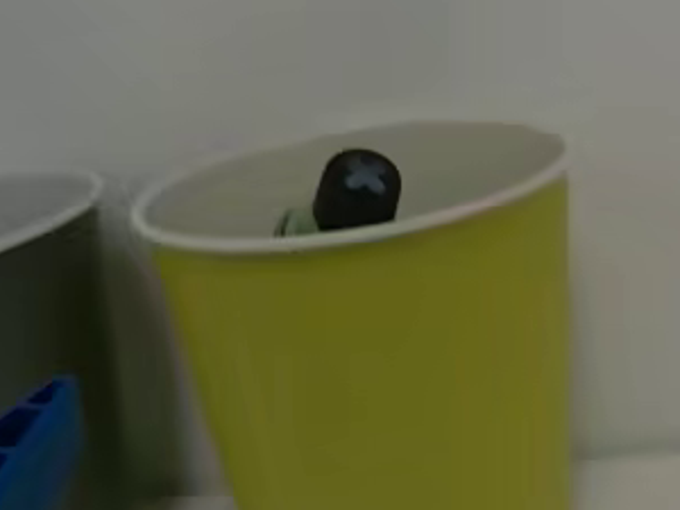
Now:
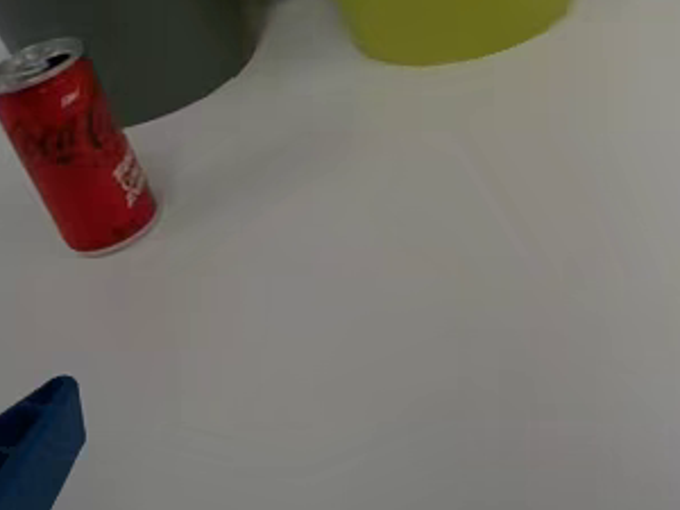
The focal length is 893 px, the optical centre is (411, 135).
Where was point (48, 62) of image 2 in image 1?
out of view
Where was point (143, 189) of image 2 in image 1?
out of view
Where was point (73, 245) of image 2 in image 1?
out of view
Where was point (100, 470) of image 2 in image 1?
out of view
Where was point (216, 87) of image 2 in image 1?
out of view
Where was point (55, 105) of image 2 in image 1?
out of view
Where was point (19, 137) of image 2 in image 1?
out of view
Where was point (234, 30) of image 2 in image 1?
out of view
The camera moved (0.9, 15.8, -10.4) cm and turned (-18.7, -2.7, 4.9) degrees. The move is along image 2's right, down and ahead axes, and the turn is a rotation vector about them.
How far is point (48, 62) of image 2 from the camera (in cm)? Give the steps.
In image 1: out of view, so can't triangulate
Depth by eye ≈ 44.2 cm
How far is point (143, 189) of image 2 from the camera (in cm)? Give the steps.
In image 1: out of view, so can't triangulate
Depth by eye ≈ 47.5 cm
